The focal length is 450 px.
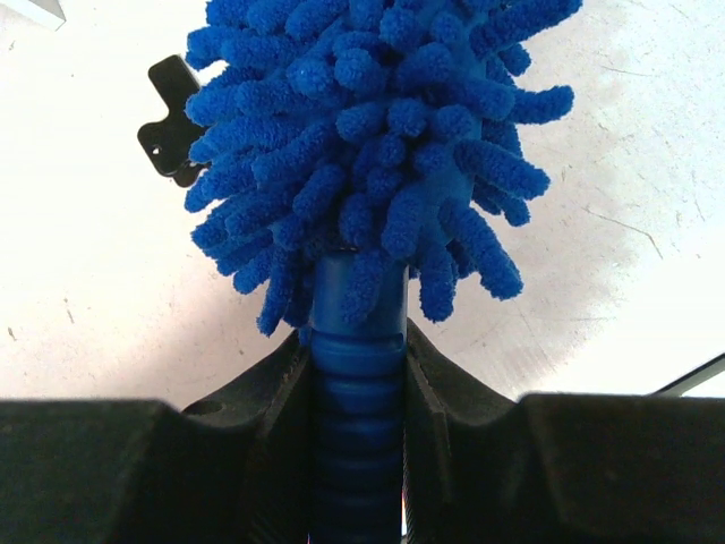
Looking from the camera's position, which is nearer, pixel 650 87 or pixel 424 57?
pixel 424 57

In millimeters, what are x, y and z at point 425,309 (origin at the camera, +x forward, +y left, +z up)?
(104, -15, -9)

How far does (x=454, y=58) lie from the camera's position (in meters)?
0.100

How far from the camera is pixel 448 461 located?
63 mm

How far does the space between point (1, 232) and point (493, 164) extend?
347 millimetres

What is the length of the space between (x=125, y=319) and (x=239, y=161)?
0.206 metres

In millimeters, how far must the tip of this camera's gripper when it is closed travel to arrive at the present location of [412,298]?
69

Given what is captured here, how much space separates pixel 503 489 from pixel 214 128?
9.9 cm

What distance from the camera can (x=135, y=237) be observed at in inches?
10.60

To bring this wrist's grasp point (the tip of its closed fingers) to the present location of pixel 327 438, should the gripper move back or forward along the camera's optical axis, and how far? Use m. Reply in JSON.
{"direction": "back", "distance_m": 0.040}

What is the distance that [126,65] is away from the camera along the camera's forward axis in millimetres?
272

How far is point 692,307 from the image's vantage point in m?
0.181

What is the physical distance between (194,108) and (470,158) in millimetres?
68

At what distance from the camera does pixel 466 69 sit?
103 mm

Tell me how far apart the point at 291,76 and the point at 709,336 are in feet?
0.622

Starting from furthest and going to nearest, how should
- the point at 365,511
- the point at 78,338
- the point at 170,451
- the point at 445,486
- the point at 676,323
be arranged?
the point at 78,338, the point at 676,323, the point at 365,511, the point at 445,486, the point at 170,451

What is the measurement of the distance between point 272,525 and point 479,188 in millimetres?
90

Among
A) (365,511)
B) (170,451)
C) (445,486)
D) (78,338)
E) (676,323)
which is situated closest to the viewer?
(170,451)

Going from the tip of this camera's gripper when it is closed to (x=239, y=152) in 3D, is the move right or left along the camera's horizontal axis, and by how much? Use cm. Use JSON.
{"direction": "left", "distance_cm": 2.9}

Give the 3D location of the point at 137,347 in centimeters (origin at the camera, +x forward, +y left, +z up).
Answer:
(26.9, 13.7, -4.6)

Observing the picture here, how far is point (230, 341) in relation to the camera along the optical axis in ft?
0.816

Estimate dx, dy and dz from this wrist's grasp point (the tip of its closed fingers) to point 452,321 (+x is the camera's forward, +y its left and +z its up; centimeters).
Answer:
(6.2, -4.4, -0.6)

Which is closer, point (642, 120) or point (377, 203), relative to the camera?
point (377, 203)

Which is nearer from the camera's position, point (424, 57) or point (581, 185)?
point (424, 57)

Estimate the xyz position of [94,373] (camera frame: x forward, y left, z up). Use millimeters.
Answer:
(280, 170, -65)

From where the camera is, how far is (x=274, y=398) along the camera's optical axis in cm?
8.0

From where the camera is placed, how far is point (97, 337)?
279 mm
